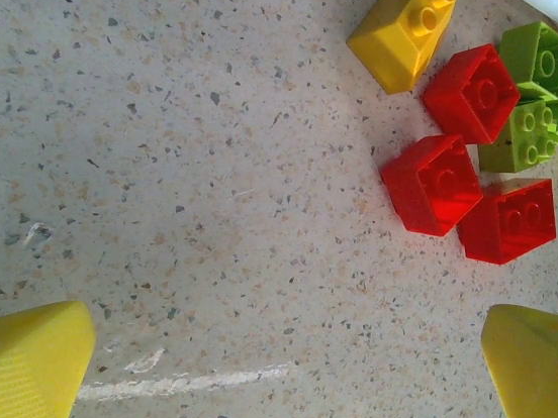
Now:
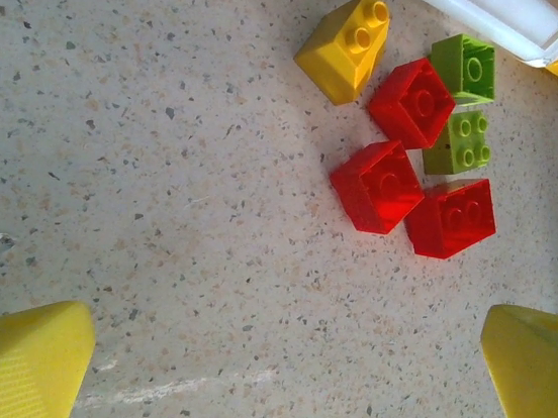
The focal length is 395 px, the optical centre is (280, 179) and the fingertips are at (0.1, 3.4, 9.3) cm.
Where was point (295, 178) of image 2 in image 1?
[344, 171]
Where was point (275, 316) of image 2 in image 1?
[318, 319]
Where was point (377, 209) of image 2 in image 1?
[433, 208]
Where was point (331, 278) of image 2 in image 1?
[376, 280]
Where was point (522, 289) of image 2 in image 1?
out of view
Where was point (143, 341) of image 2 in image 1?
[180, 342]
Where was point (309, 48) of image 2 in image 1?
[365, 31]
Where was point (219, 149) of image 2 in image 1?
[266, 139]
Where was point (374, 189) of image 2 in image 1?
[431, 186]
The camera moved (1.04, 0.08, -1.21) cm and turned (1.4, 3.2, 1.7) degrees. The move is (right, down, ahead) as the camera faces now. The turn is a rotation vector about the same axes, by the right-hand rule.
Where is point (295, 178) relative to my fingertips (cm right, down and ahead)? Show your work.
Match in image 1: (344, 171)
Lens distortion: small
Without the rotation = (344, 171) rotated by (-1.4, -3.2, -1.7) degrees = (321, 179)
Parallax in x = 321 - 295 = 26 px
Pixels from centre = 321 - 280 = 41 px
Depth = (focal length * move right - pixels from centre * move ahead) / parallax = (395 * 1.04 - 41 * (-1.21)) / 26 = (410.8 - (-49.61)) / 26 = 460.41 / 26 = 17.7 cm
Right of the camera = (x - centre x) * depth / focal length = (295 - 280) * 17.7 / 395 = 0.7 cm
Down from the camera = (y - centre y) * depth / focal length = (178 - 179) * 17.7 / 395 = 0.0 cm
Offset = (right, down, depth) - fingertips = (0.7, 0.0, 17.7) - (0.1, 3.4, 9.3) = (0.6, -3.4, 8.4) cm
Is that point where the fingertips would close? no
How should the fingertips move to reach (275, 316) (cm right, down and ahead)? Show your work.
Match in image 1: (318, 319)
Lens distortion: small
Without the rotation = (318, 319) rotated by (-1.4, -3.2, -1.7) degrees = (300, 328)
Parallax in x = 300 - 275 = 25 px
Pixels from centre = 300 - 280 = 20 px
Depth = (focal length * move right - pixels from centre * move ahead) / parallax = (395 * 1.04 - 20 * (-1.21)) / 25 = (410.8 - (-24.2)) / 25 = 435 / 25 = 17.4 cm
Right of the camera = (x - centre x) * depth / focal length = (275 - 280) * 17.4 / 395 = -0.2 cm
Down from the camera = (y - centre y) * depth / focal length = (316 - 179) * 17.4 / 395 = 6.0 cm
Offset = (right, down, depth) - fingertips = (-0.2, 6.0, 17.4) - (0.1, 3.4, 9.3) = (-0.3, 2.6, 8.1) cm
Is that point where the fingertips would close? no
